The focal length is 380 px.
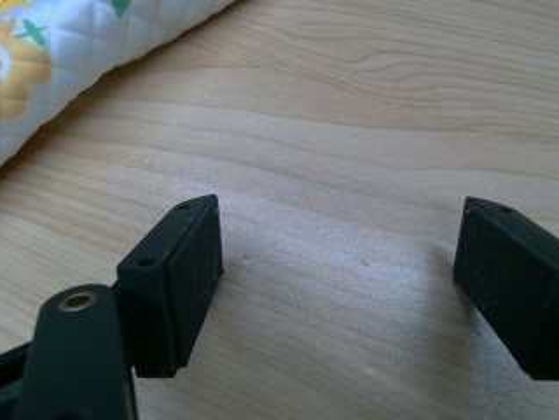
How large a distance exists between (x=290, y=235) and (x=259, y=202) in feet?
0.05

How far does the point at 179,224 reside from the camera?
0.243 feet

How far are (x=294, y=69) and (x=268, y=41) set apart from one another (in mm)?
19

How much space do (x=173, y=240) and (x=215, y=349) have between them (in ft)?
0.14

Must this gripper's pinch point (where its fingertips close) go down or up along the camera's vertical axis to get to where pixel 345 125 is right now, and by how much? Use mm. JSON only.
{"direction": "up", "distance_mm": 35}

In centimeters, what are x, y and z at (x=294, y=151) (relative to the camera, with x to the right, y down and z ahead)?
(0.5, -1.9, 12.4)

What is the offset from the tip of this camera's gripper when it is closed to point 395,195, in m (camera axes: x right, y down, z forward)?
(0.018, -0.011, 0.002)

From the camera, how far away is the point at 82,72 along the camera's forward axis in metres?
0.12

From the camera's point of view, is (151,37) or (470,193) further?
(151,37)

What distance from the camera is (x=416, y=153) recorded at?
0.12 m

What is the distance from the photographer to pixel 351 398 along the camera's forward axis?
0.09 m

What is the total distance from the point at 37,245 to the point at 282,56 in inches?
4.07

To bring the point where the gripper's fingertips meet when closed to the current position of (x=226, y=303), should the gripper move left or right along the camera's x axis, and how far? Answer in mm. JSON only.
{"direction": "left", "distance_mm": 31}

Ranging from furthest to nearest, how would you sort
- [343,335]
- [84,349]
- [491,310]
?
[343,335] > [491,310] > [84,349]

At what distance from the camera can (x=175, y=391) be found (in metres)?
0.09

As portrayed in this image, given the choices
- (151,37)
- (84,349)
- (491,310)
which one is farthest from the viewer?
(151,37)

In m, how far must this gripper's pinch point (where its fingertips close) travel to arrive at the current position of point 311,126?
0.04

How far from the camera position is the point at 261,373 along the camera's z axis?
0.306ft

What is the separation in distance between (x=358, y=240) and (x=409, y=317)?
2.5 cm

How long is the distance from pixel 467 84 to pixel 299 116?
6.3 cm

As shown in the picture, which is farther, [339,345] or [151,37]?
[151,37]

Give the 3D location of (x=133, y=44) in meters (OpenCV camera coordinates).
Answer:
(-0.050, -0.057, 0.133)

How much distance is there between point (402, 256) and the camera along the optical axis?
4.11 inches

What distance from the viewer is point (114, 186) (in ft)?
0.40

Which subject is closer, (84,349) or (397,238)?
(84,349)

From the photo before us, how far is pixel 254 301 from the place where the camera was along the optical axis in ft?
0.33

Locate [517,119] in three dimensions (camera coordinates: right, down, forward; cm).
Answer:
(8.2, -3.1, 12.4)
